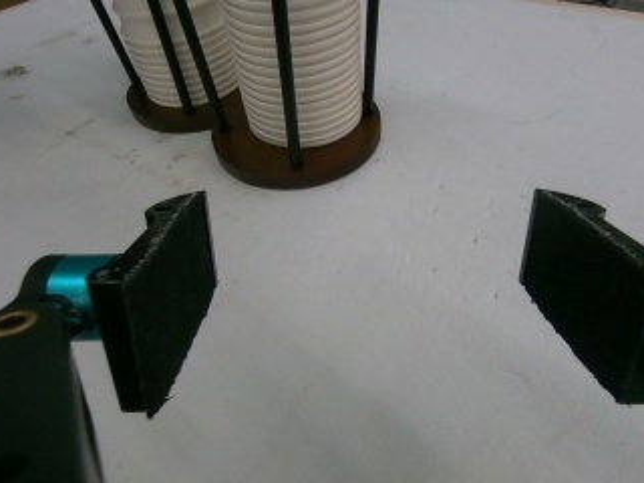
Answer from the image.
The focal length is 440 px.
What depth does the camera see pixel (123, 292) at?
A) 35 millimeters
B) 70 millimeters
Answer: B) 70 millimeters
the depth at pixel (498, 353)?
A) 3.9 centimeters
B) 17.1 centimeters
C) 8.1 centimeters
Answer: B) 17.1 centimeters
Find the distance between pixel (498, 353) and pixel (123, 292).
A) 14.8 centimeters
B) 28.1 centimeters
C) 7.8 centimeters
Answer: A) 14.8 centimeters
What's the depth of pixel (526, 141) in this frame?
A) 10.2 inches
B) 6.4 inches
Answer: A) 10.2 inches
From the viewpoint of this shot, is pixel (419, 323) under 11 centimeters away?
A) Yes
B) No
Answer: B) No
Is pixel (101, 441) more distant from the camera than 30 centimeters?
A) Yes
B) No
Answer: B) No
